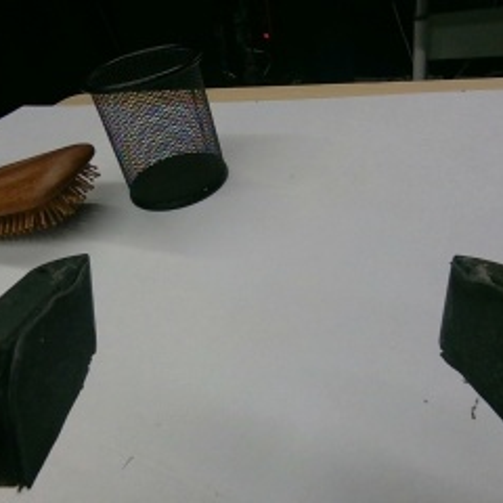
For my lab report, what is the width of the cup?
approximately 7.5 centimeters
Quick one: depth of the cup?
approximately 30.8 centimeters
Compute the real length of the cup.
approximately 12.6 centimeters
how far between the cup seen at (160, 126) and the brush seen at (19, 189)
approximately 12.1 centimeters
